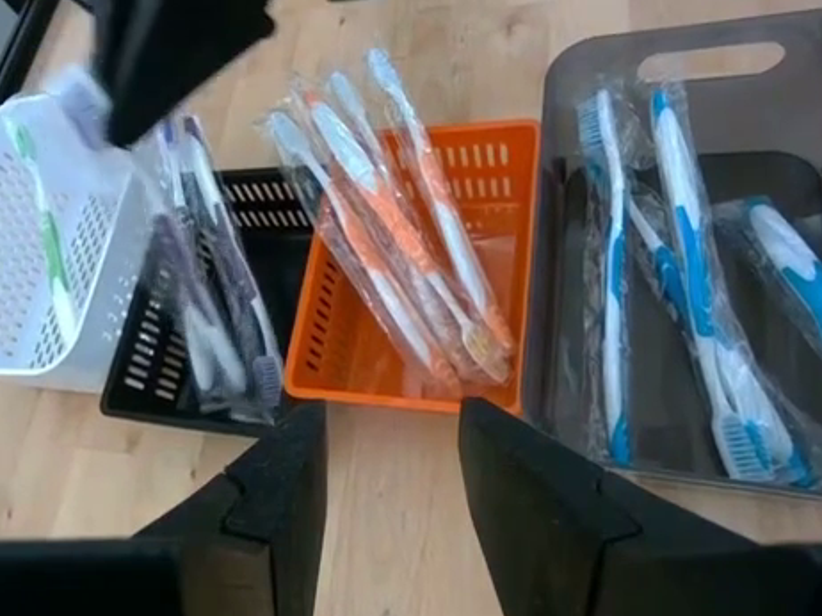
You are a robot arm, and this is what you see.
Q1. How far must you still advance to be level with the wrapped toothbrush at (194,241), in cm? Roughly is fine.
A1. 23 cm

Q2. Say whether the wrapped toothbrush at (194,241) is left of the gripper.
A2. Yes

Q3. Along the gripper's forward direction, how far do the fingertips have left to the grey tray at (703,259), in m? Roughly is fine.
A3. 0.15 m

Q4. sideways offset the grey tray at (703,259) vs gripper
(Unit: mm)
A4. 153 mm to the right

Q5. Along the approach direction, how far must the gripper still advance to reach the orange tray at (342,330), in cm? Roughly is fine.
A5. 20 cm

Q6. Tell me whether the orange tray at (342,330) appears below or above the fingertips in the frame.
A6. Above

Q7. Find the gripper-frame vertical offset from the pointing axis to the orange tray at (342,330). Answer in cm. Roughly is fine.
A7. 6 cm down

